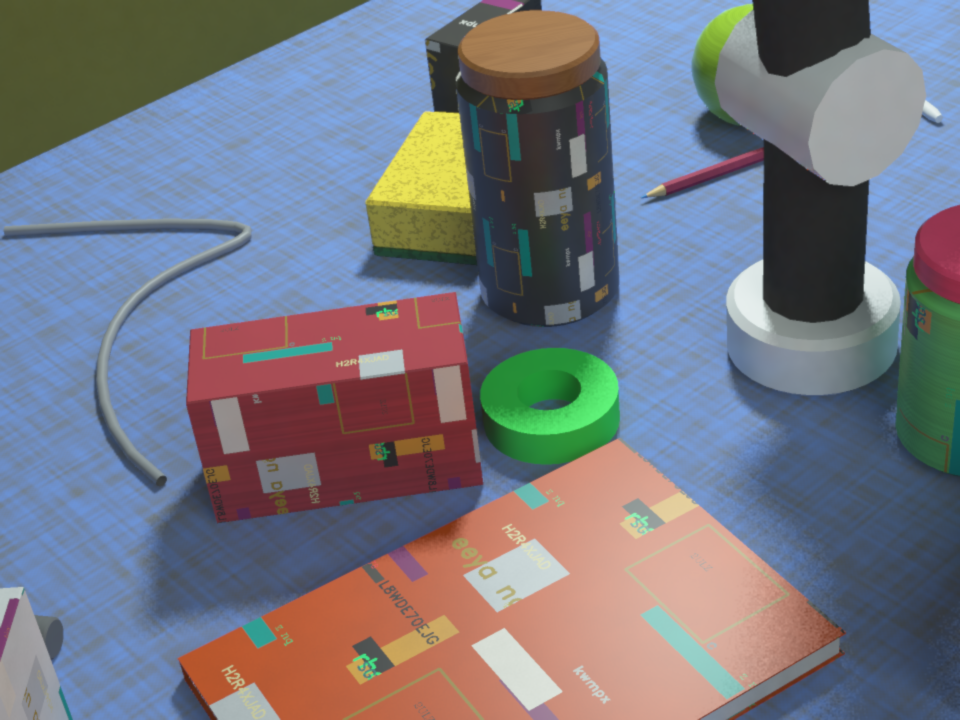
Give me the range from the camera to the spot at column 678, row 686. Tell me briefly.
0.672 m from the camera.
Farther one, the book at column 534, row 617 or the jar at column 539, row 166? Tell me briefly.
The jar is further away.
Estimate the camera's range to the spot at column 293, row 389. Tell me briefly.
Approximately 0.754 m.
How far off is the spot at column 631, row 571 from whoever took this picture? Tell me briefly.
It's about 0.726 m away.
how far apart the book at column 534, row 617 and the jar at column 539, row 166
Tell me briefly.
It comes to 0.238 m.
is the spot at column 942, row 236 behind the spot at column 513, row 10 depth-wise
Yes or no?
No
